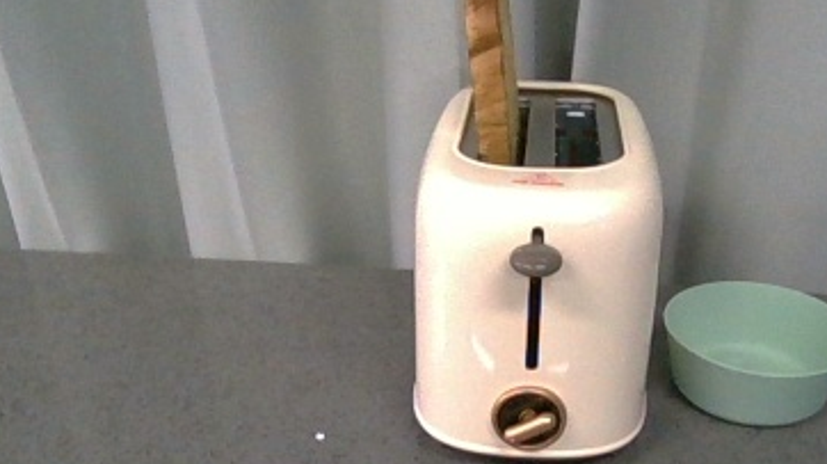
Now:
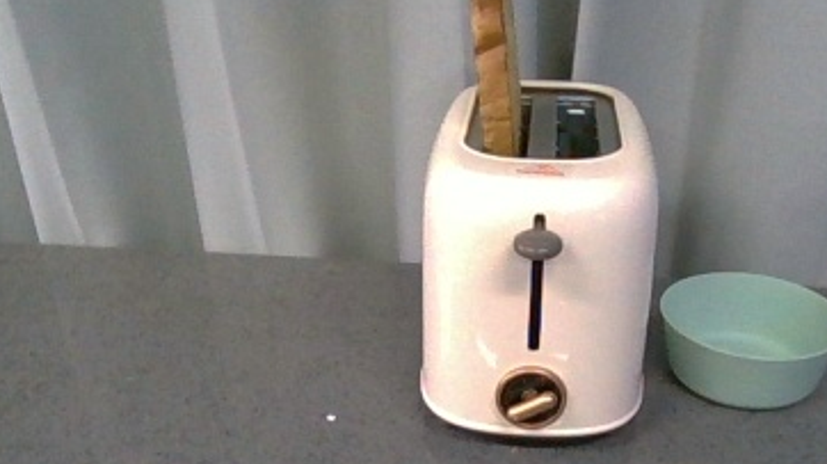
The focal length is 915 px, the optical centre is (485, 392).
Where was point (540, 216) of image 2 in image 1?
[538, 229]
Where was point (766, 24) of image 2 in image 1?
[773, 22]
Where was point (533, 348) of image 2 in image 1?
[531, 367]
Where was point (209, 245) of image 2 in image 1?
[195, 250]
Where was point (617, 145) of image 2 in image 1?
[619, 151]
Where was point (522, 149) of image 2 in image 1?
[519, 155]
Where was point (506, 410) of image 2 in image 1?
[502, 431]
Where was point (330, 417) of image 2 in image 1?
[319, 435]
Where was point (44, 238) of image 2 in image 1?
[25, 243]
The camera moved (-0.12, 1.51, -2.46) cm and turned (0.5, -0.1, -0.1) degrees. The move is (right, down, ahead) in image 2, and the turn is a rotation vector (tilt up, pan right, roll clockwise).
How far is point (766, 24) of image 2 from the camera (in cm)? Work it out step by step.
Match in image 1: (773, 22)
Lens distortion: small
Corrected for the turn = (773, 22) rotated by (-0.5, 0.1, 0.1) degrees = (774, 32)
Disparity in x = 774 - 766 = 8 px, too small to triangulate
Depth ~ 63.9 cm
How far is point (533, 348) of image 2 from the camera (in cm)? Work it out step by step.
Match in image 1: (531, 367)
Lens distortion: small
Corrected for the turn = (531, 367) rotated by (-0.5, 0.1, 0.1) degrees = (533, 375)
Disparity in y = 375 - 348 = 27 px
Pixels from centre = 375 - 392 = -17 px
Depth = (focal length * move down - pixels from centre * move ahead) / disparity = (915 * 1.51 - (-17) * (-2.46)) / 27 = (1381.65 - 41.82) / 27 = 1339.83 / 27 = 49.6 cm
